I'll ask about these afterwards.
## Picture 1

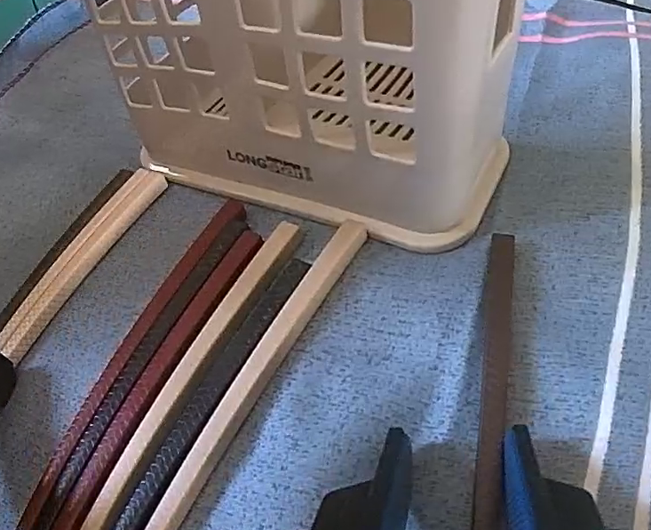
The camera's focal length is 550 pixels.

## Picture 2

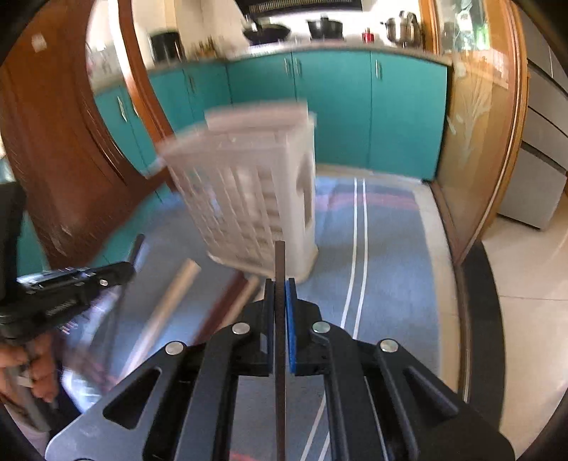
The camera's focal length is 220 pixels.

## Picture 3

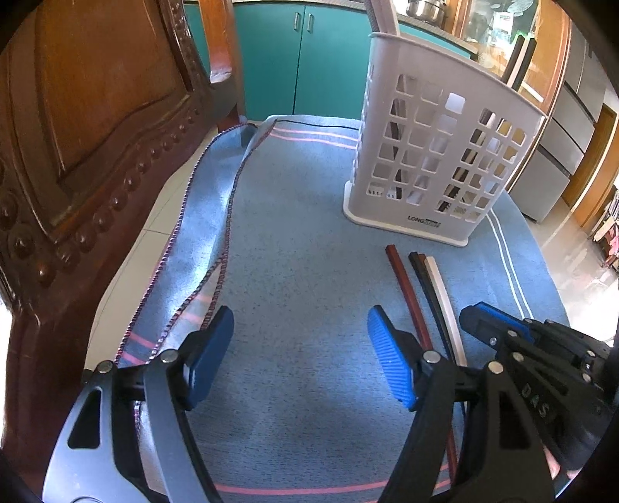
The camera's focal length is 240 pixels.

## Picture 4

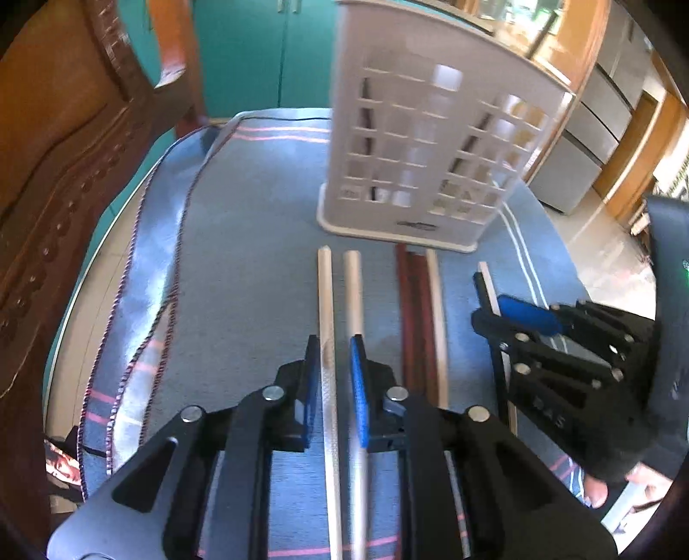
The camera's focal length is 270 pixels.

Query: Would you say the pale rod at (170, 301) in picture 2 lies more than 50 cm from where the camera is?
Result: No.
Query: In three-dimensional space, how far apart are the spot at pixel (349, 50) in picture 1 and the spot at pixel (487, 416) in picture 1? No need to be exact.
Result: About 9 cm.
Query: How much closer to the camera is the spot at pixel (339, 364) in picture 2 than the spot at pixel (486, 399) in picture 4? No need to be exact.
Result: 7 cm.
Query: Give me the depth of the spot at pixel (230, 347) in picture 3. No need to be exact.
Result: About 12 cm.
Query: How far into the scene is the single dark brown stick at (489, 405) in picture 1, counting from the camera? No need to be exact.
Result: About 12 cm.
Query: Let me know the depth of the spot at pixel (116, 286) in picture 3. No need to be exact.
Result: About 55 cm.
